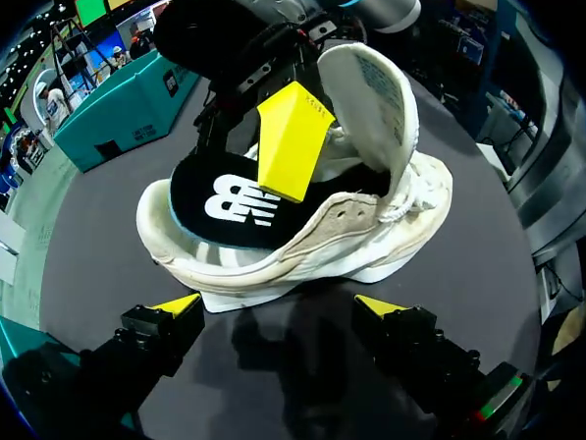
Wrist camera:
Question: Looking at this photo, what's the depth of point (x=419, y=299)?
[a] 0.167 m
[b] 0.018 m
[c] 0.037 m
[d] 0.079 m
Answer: a

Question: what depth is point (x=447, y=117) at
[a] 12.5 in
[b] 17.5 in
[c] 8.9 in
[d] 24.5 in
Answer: a

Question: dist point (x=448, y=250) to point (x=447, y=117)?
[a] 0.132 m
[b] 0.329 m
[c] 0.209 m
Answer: b

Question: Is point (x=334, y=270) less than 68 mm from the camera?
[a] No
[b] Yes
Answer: a

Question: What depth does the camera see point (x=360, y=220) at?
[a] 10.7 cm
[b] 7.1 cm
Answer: a

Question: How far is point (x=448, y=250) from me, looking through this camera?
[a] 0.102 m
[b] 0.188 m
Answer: b

